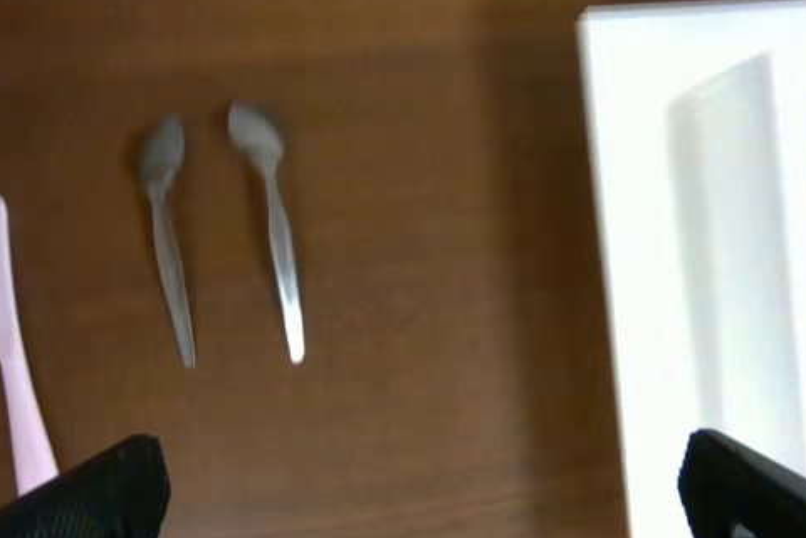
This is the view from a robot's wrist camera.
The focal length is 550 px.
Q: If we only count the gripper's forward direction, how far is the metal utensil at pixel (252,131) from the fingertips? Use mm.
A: 220
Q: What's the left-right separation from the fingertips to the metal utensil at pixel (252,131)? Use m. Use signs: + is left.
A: +0.093
